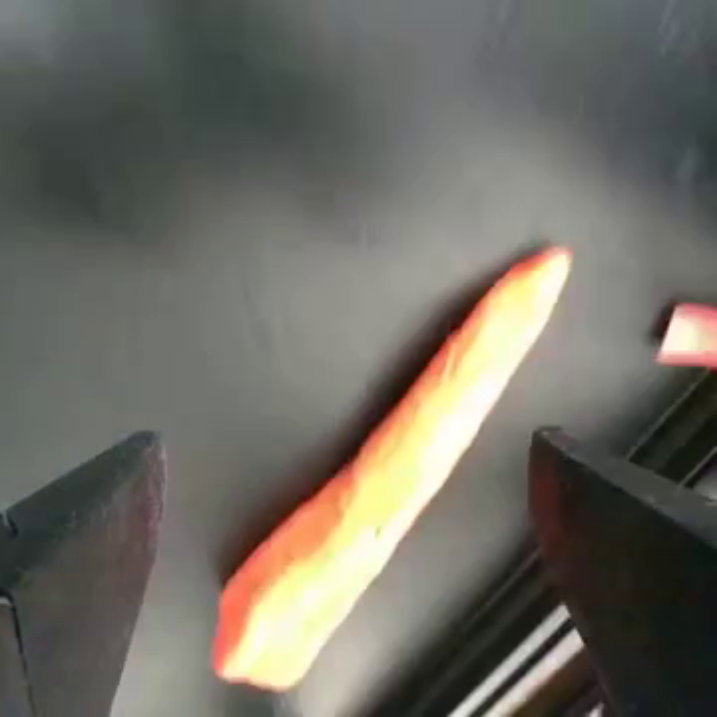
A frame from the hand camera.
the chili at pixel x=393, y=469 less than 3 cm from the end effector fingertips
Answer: no
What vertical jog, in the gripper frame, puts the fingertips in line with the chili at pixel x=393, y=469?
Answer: down 3.4 cm
